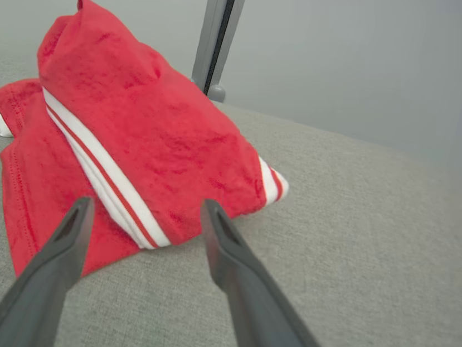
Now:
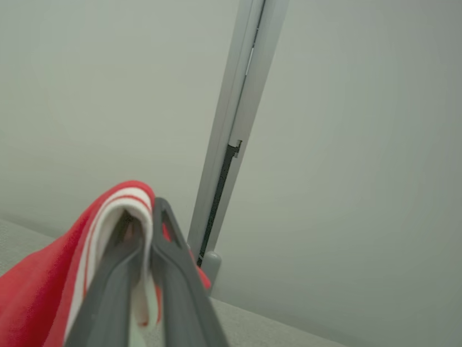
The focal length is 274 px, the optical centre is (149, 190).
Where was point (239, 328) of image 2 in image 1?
[248, 114]
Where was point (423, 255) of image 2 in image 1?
[424, 73]
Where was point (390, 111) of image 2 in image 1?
out of view
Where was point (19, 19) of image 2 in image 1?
out of view
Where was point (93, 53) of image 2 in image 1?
out of view
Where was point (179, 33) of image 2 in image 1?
out of view
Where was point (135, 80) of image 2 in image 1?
out of view
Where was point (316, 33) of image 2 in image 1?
out of view
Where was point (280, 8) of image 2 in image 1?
out of view
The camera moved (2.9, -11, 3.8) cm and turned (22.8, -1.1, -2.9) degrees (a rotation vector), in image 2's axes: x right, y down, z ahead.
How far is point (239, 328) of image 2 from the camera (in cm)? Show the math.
In image 1: (248, 114)
Lens distortion: small
Corrected for the turn = (248, 114) rotated by (-22.8, 1.1, 2.9) degrees = (252, 230)
Disparity in y = 230 - 328 = -98 px
Pixels from centre = 230 - 190 = 40 px
Depth = (focal length * move down - pixels from centre * move ahead) / disparity = (274 * (-11) - 40 * 3.8) / (-98) = (-3014 - 152) / (-98) = -3166 / (-98) = 32.3 cm
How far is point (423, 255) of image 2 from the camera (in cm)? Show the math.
In image 1: (424, 73)
Lens distortion: too large to triangulate
Estimated depth ≈ 47.1 cm
